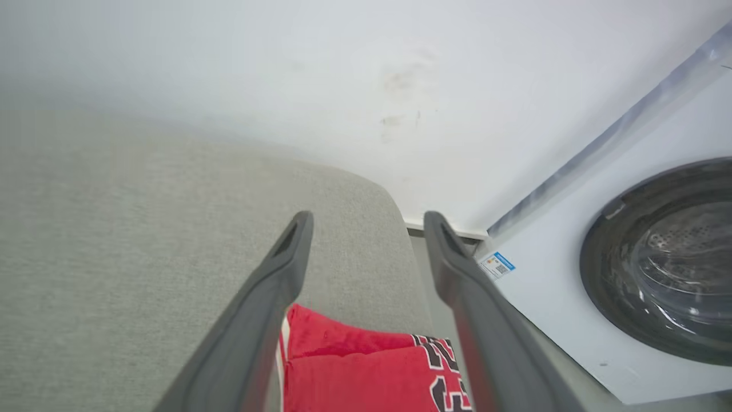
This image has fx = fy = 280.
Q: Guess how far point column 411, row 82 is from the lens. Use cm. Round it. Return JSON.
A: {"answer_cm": 51}
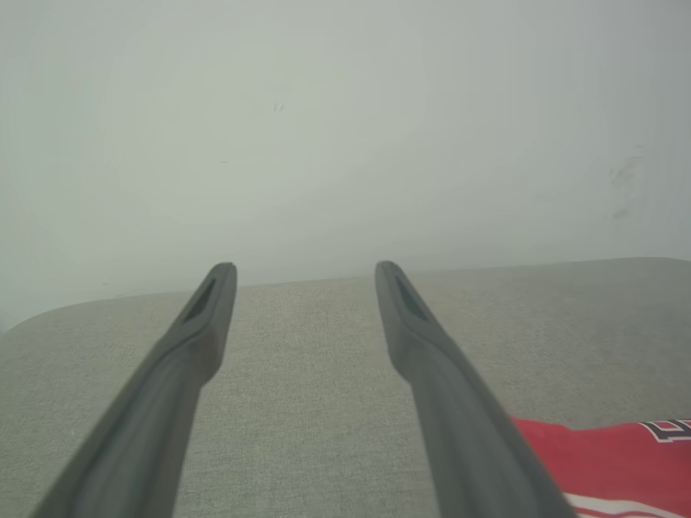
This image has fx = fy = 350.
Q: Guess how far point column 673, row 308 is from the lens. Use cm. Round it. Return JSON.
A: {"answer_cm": 45}
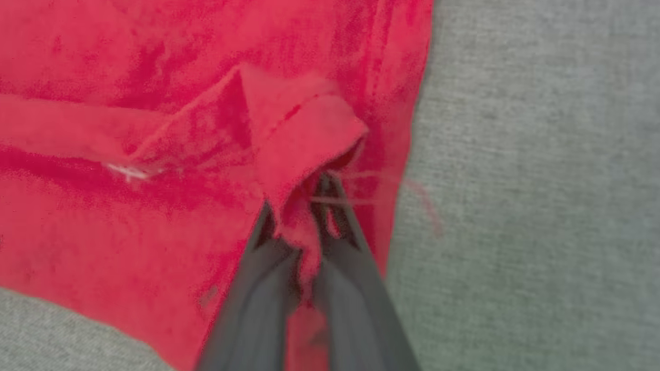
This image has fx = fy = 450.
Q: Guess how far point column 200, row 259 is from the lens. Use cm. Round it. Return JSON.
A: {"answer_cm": 13}
